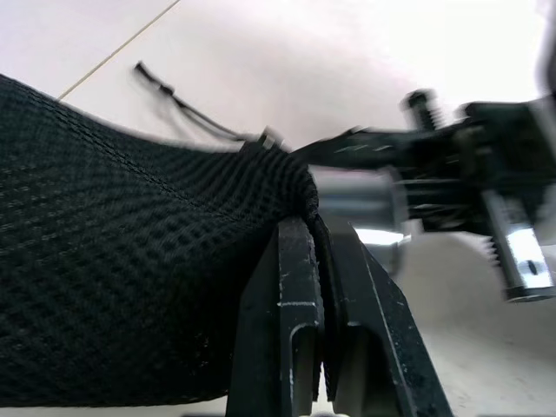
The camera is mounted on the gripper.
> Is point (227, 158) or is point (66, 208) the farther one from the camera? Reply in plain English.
It's point (227, 158).
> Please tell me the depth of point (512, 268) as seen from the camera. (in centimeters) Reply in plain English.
Looks like 11.8 centimetres.
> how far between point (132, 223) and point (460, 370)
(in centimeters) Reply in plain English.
Best guess: 18.4 centimetres.
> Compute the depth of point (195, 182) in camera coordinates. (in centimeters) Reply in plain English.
It's 11.6 centimetres away.
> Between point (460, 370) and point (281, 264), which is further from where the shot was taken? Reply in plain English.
I'd go with point (460, 370).
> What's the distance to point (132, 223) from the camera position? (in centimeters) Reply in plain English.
Maybe 8.6 centimetres.
